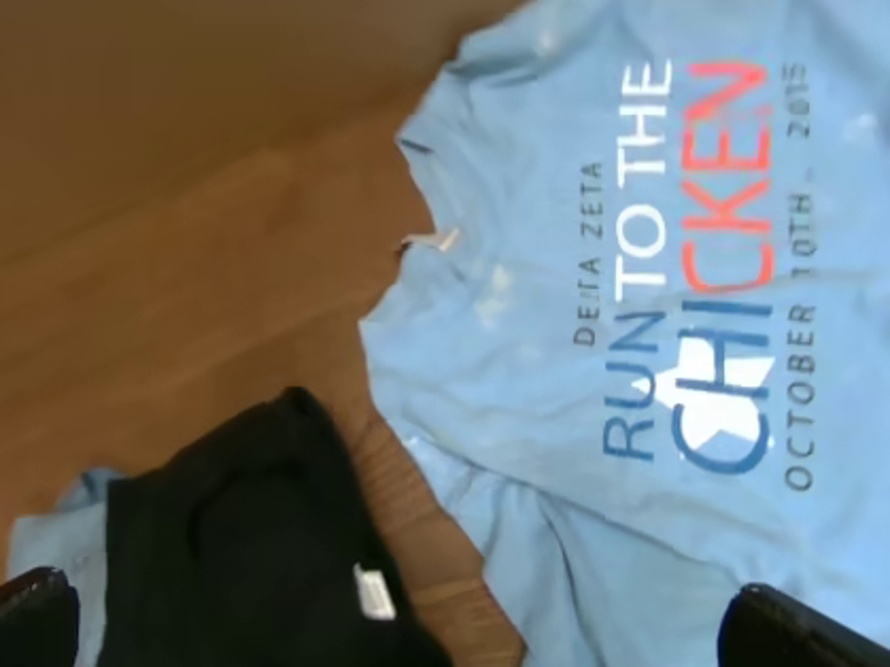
Tapping the T-shirt @ (x=721, y=343) on its left edge sends it which way, toward the centre or away from the centre of the image? Answer: away from the centre
Is more or less of the T-shirt @ (x=721, y=343) found on the photo's left half than on its right half? Answer: less
Should someone behind the camera, looking the same way, grab the black garment @ (x=247, y=657) with their right or left hand to avoid reaching across their body? Answer: left
